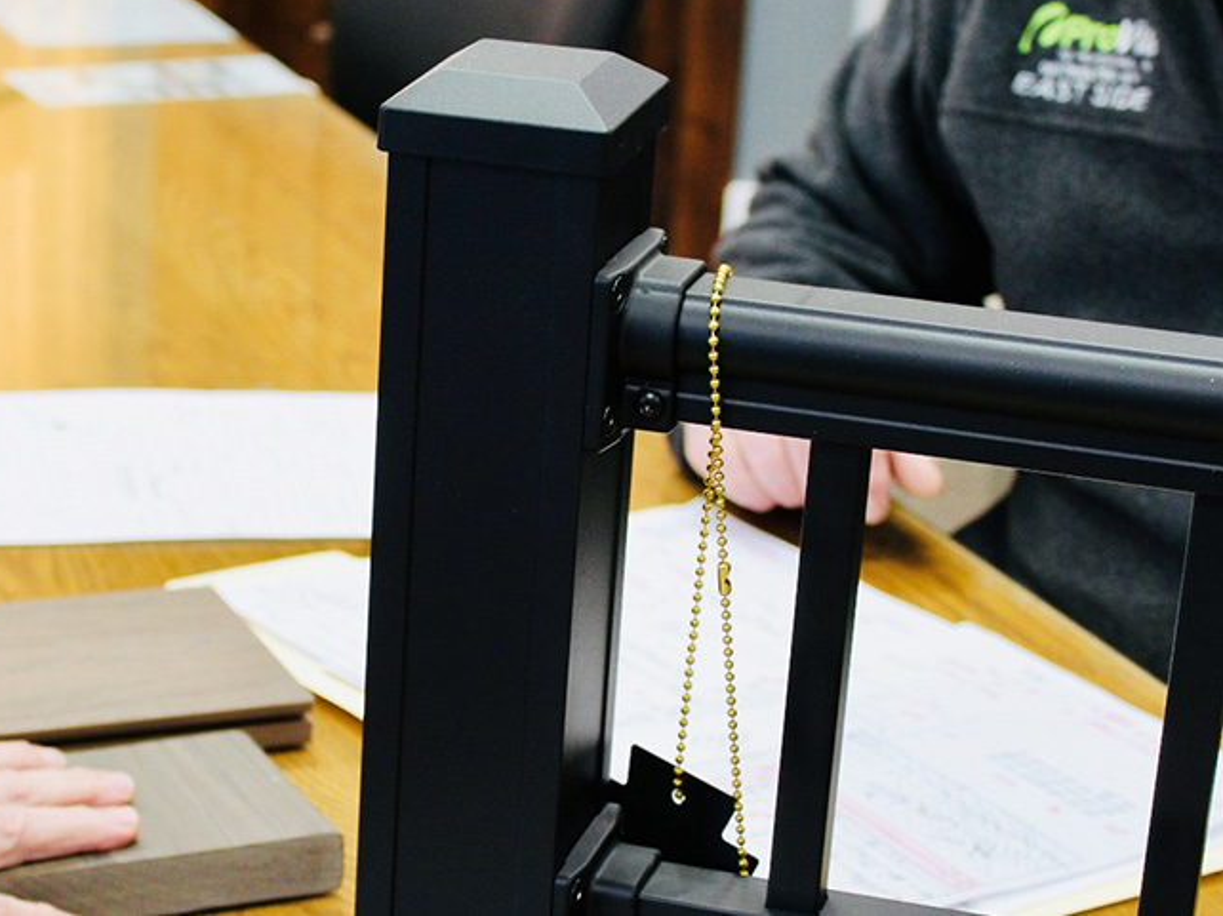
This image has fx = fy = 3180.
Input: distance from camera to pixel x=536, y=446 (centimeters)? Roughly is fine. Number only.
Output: 99
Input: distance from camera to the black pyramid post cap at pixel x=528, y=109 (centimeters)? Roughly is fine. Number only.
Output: 97
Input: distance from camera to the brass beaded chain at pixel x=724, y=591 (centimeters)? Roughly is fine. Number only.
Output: 103
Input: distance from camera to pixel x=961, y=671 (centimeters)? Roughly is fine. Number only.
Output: 142
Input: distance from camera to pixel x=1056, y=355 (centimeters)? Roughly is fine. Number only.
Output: 95
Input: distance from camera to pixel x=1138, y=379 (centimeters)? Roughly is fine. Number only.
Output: 94
